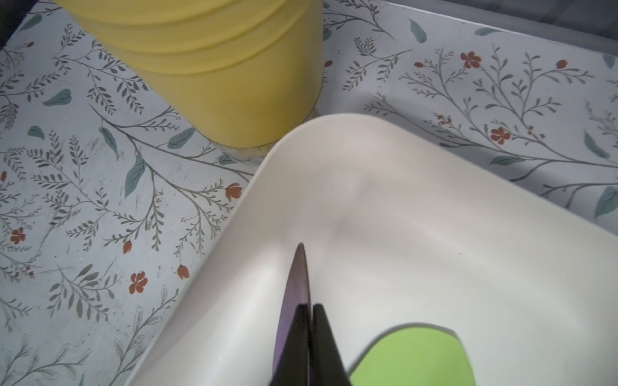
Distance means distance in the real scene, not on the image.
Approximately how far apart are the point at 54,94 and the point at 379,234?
0.362m

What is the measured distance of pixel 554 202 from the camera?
0.175 meters

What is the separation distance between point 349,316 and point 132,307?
0.176 metres

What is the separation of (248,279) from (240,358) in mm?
53

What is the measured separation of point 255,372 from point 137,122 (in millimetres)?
241

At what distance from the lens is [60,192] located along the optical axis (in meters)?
0.206

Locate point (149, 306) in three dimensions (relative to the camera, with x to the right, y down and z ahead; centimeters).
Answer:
(-13.0, 8.8, 17.7)

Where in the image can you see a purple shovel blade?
(300,277)

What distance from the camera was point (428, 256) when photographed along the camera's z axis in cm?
17.0

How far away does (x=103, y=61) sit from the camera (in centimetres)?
23.9

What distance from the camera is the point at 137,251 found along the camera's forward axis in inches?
7.42

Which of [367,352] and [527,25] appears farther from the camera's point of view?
[527,25]

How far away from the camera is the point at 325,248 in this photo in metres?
0.176

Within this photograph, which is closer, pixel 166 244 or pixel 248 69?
pixel 248 69

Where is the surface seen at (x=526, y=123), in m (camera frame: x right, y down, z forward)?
(0.193, -0.057, 0.191)

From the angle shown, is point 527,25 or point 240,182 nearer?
point 240,182

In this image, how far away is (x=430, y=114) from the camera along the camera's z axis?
199 millimetres

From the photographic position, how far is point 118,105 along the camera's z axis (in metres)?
0.224
